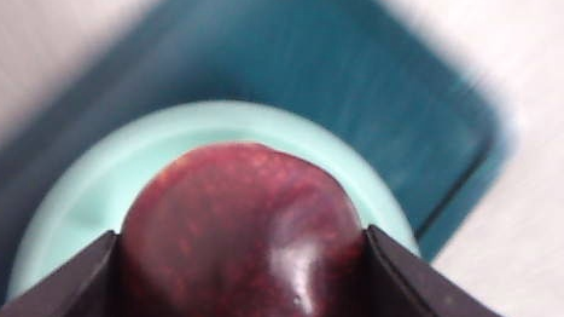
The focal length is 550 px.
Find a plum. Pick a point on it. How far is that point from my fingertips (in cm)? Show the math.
Where the fingertips would meet: pixel (248, 244), depth ≈ 12.3 cm
Plum: pixel (242, 305), depth ≈ 9.2 cm
Forward = object depth - fingertip depth = 9.2 - 12.3 = -3.1 cm
Right of the fingertips ≈ -0.1 cm
Down from the fingertips ≈ 0.3 cm
Total distance = √(forward² + right² + down²) = √((-3.1)² + (-0.1)² + 0.3²) = 3.1 cm
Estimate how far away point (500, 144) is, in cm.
25.3
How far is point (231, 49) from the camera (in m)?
0.250
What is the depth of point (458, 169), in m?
0.246
